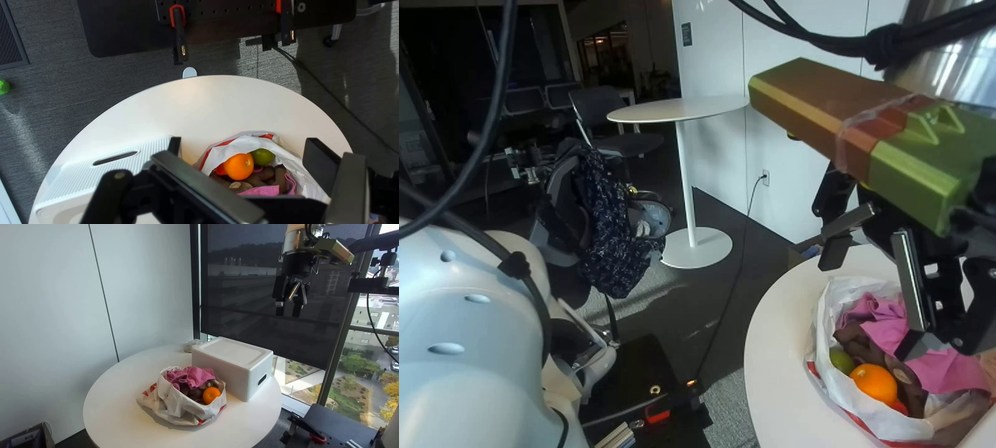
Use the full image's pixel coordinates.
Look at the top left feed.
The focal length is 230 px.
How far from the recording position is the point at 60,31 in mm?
1203

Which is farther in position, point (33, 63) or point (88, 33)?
point (33, 63)

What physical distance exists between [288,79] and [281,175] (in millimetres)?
981

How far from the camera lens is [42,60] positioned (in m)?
1.224

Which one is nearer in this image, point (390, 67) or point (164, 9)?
point (164, 9)

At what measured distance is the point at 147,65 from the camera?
130.5 centimetres

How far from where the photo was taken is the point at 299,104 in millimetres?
618

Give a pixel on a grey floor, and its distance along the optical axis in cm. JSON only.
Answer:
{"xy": [62, 71], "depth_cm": 125.2}

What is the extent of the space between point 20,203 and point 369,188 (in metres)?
1.806

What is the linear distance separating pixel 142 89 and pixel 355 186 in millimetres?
1313

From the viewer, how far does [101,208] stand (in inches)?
3.20

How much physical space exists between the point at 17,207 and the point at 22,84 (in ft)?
2.491

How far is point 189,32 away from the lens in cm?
50.3

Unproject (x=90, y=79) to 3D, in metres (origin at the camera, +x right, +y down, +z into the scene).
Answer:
(-0.614, -0.188, 1.281)

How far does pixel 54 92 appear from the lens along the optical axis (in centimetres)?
127.0

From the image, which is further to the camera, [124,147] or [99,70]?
[99,70]

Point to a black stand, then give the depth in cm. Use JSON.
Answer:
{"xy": [124, 31], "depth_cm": 49.3}

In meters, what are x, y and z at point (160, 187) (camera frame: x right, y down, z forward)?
(-0.019, 0.035, 0.107)

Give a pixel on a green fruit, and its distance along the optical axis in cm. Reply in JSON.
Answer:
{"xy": [263, 157], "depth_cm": 57.4}

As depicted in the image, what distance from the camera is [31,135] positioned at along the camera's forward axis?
1.303 metres
